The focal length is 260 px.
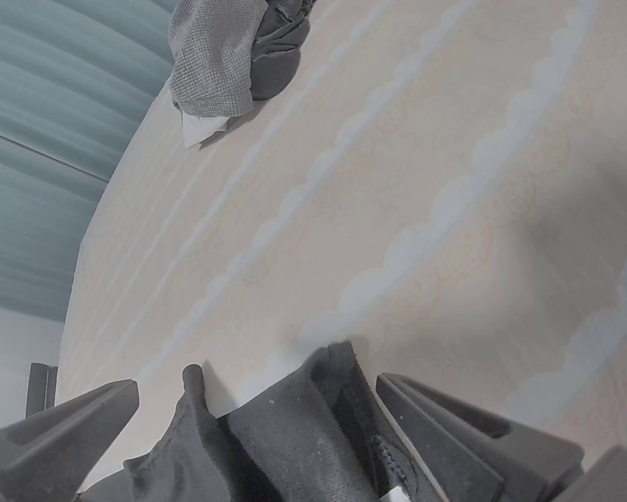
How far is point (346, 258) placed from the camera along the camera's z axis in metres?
0.13

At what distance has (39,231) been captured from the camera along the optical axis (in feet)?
3.65

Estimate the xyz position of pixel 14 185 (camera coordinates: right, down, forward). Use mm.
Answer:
(-1713, -410, 858)

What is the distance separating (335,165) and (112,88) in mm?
1480

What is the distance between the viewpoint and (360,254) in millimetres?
128

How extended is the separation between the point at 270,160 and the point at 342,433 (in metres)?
0.18

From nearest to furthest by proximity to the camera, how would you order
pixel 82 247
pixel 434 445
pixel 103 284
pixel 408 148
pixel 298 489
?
pixel 434 445
pixel 298 489
pixel 408 148
pixel 103 284
pixel 82 247

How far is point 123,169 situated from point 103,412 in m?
1.01

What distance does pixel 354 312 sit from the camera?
12.0 centimetres

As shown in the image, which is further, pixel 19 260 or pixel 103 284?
pixel 19 260

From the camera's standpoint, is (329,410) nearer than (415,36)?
Yes

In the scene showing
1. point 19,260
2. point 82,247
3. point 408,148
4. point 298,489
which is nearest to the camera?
point 298,489

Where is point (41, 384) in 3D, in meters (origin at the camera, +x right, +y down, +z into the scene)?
(-2.109, 1.121, 1.206)

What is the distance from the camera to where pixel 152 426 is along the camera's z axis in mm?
179

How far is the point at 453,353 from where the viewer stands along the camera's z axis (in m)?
0.09

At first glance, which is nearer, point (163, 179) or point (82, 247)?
point (163, 179)

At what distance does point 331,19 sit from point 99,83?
4.543 ft

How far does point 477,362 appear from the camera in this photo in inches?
3.38

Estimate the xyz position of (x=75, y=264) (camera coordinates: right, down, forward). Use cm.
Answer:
(-174.1, 9.8, 141.0)

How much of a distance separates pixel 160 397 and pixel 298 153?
9.22 inches

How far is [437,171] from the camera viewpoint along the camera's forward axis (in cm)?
11.7

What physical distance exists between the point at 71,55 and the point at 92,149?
0.53 metres

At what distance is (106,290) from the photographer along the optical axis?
0.39 m
